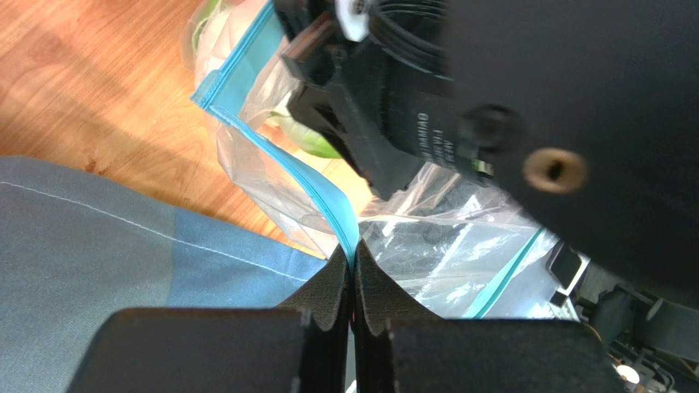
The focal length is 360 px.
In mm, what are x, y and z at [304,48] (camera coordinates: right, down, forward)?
(-14, -44, 103)

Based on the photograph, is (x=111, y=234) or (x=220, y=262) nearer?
(x=111, y=234)

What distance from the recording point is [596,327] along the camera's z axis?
106.76 inches

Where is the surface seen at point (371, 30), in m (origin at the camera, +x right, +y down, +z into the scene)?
(0.005, -0.050, 0.105)

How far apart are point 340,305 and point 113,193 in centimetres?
16.2

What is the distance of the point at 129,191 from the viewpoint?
0.193 metres

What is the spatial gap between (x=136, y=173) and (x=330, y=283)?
213 mm

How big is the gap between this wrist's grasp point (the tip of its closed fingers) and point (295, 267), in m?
0.131

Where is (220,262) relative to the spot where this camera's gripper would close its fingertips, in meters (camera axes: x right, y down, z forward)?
(-0.082, 0.020, 0.070)

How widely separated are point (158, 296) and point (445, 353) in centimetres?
18.1

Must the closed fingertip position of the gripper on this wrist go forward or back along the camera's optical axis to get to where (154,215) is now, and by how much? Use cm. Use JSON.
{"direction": "forward", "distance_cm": 4.9}

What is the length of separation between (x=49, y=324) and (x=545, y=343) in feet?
0.574

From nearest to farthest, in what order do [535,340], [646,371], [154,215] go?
[535,340]
[154,215]
[646,371]

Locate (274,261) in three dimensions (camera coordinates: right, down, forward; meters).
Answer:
(-0.058, 0.044, 0.258)

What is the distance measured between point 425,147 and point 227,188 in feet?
0.677

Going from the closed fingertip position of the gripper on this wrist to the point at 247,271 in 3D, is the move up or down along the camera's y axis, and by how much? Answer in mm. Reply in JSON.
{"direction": "down", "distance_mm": 28}

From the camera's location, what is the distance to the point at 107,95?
224 millimetres

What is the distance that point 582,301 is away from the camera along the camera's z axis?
114.37 inches

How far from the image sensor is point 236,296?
0.709ft

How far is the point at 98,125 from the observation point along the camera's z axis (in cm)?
22.5

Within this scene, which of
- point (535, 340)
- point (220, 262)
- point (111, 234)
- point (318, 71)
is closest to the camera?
point (535, 340)

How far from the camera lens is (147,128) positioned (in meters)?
0.242

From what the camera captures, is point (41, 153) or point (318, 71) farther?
point (41, 153)

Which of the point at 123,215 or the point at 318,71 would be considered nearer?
the point at 318,71

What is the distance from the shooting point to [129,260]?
0.562 feet

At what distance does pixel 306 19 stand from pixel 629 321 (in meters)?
3.688

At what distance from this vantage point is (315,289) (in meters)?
0.093
